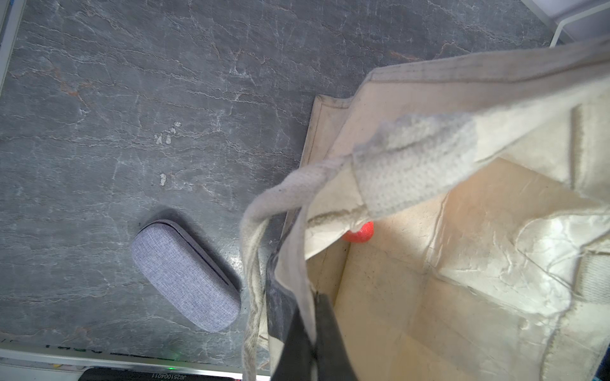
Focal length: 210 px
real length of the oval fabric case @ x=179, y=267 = 15.8 cm
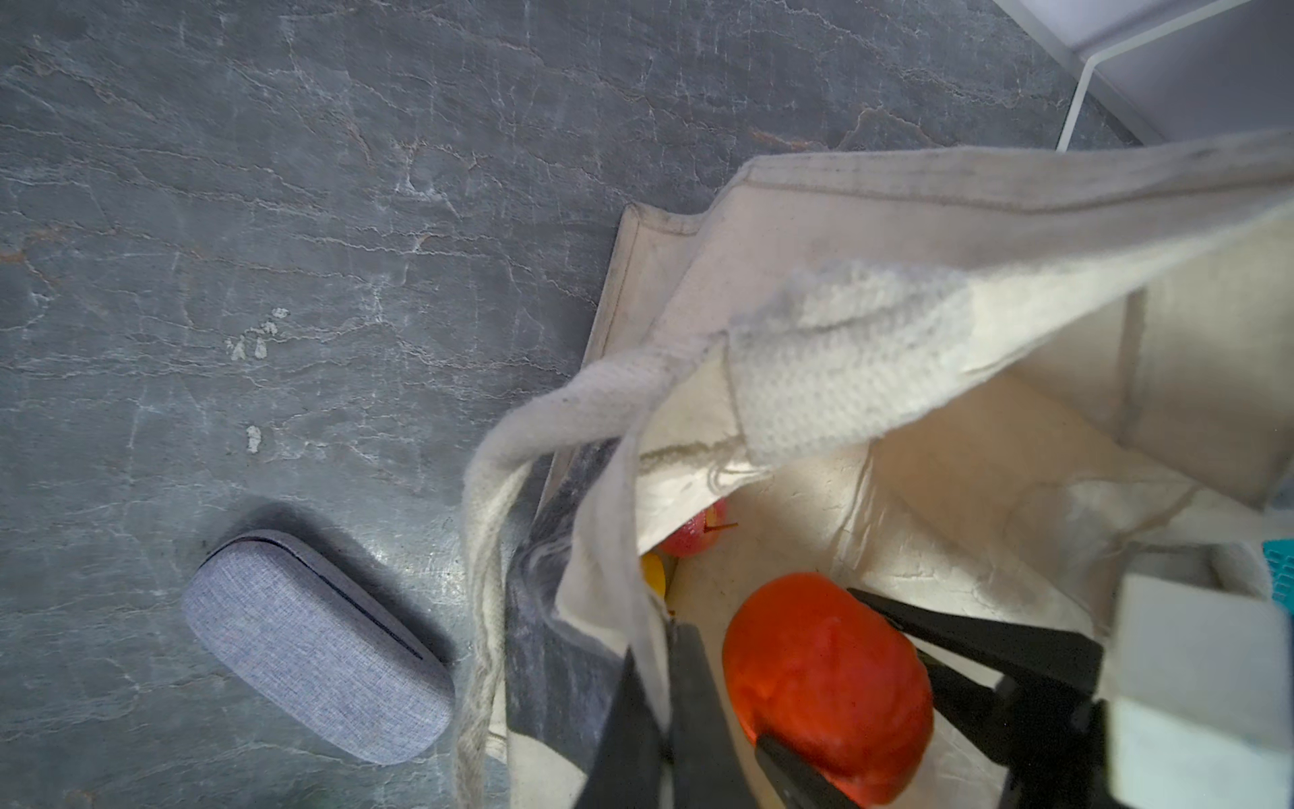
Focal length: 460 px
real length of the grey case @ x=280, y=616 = 15.8 cm
